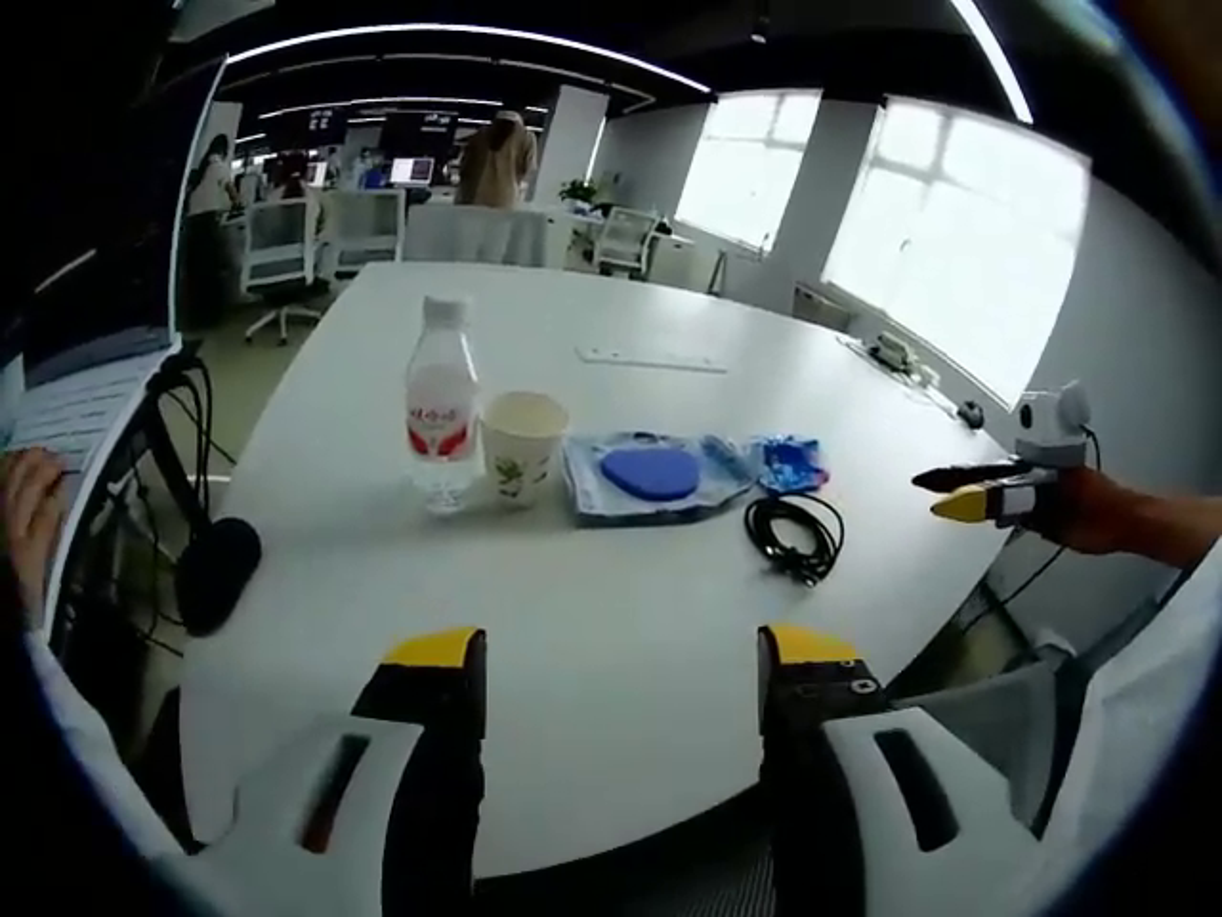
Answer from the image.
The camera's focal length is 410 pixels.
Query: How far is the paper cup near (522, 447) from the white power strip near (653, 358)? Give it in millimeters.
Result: 441 mm
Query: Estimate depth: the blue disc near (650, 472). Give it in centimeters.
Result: 40.5 cm
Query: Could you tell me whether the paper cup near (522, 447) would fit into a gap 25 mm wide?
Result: no
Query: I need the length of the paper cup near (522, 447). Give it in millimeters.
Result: 95 mm
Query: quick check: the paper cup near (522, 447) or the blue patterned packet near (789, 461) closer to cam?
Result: the paper cup
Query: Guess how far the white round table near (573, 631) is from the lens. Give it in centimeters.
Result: 26.1 cm
